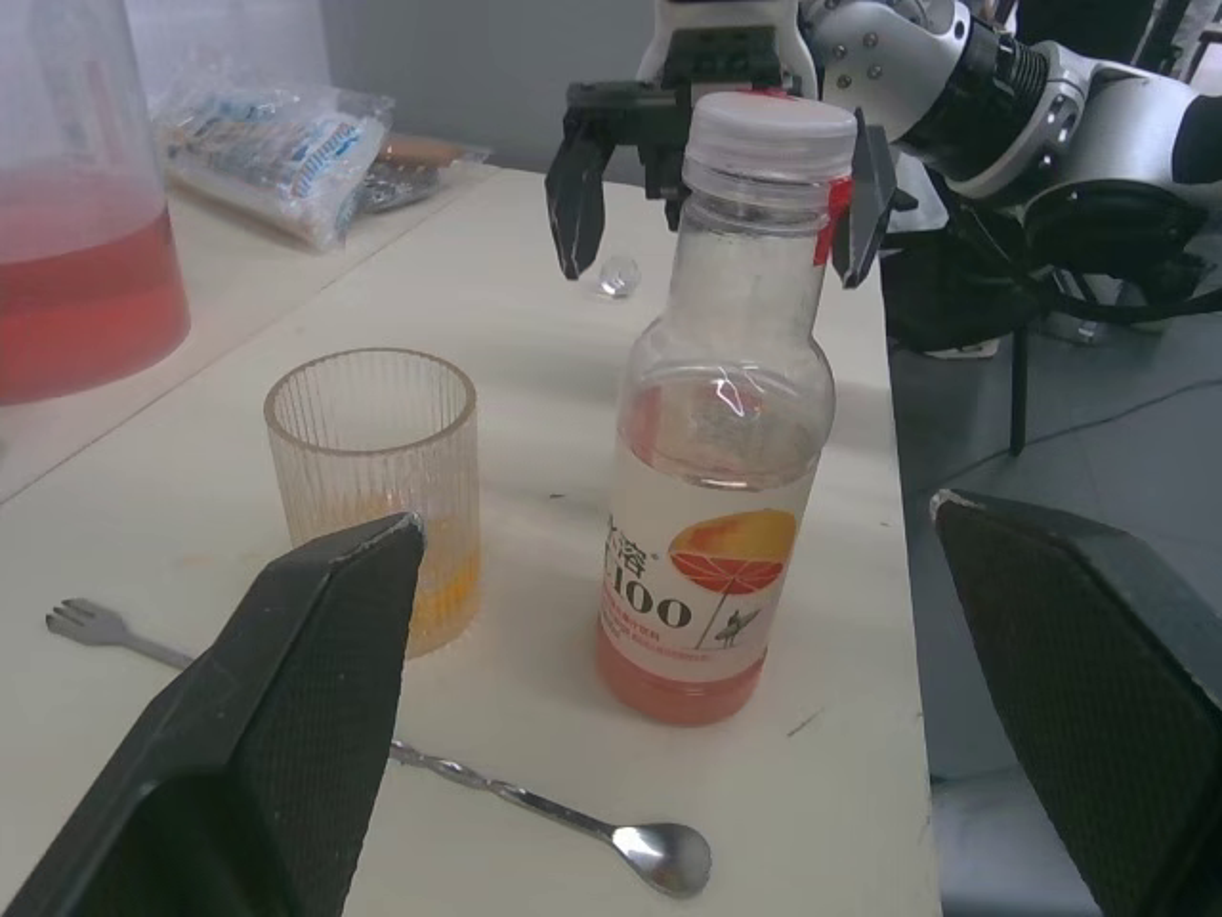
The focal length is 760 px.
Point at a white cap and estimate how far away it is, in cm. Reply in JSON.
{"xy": [749, 134], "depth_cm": 16.8}
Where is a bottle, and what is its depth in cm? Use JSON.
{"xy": [728, 400], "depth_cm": 19.6}
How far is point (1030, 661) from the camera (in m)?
0.078
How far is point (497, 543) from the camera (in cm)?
33.4
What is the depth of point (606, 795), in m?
0.241
